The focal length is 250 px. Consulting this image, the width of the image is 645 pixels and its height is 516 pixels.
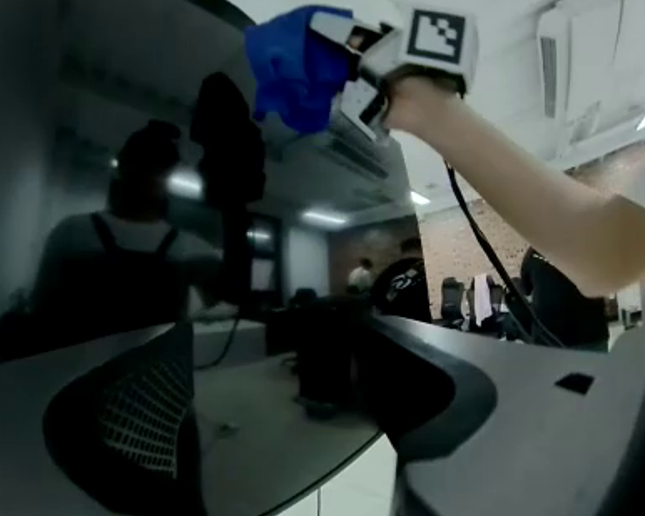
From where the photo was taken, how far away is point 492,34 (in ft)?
4.455

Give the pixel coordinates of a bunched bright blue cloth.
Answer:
[286, 74]

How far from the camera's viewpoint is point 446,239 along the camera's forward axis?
182.42 inches

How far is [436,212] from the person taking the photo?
15.902ft

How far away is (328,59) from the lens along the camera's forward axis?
0.215 m

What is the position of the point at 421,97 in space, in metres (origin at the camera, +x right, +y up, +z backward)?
(0.104, 0.150, -0.212)

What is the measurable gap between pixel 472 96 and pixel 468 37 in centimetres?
284.2

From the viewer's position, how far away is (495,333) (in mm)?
3081

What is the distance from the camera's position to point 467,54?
0.166 meters

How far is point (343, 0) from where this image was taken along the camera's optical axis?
3.479ft

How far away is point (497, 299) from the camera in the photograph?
3.182 m

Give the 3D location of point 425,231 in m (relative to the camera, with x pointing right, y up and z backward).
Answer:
(2.038, 0.472, -4.967)
